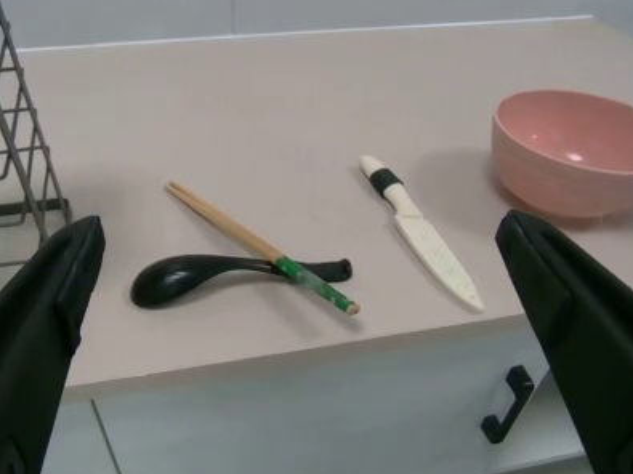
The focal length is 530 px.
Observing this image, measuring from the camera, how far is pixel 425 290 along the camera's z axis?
1.305 feet

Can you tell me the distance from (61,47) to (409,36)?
523 millimetres

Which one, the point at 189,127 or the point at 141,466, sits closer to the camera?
the point at 141,466

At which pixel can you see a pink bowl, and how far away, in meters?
[585, 149], 0.524 meters

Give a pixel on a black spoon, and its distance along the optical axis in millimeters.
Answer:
(199,276), 364 millimeters

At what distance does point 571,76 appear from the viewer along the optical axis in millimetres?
749

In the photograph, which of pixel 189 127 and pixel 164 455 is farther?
pixel 189 127

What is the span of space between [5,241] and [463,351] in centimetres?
38.1

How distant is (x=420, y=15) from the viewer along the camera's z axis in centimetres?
86.6

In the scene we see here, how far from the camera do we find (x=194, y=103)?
617 mm

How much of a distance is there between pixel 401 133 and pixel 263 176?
0.573ft

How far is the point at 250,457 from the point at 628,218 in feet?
1.304

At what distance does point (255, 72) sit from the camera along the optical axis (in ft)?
2.278

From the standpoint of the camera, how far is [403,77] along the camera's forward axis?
0.711m

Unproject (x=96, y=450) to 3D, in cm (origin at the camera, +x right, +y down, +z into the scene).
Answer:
(-16.9, 16.5, 37.8)

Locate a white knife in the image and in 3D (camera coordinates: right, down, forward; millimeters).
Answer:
(417, 234), at (81, -1, 436)

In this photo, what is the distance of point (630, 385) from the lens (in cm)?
8.6

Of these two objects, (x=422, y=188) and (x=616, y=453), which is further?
(x=422, y=188)

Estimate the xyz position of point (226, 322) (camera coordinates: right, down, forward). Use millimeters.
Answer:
(-63, 60, 356)

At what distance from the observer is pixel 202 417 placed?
0.383m
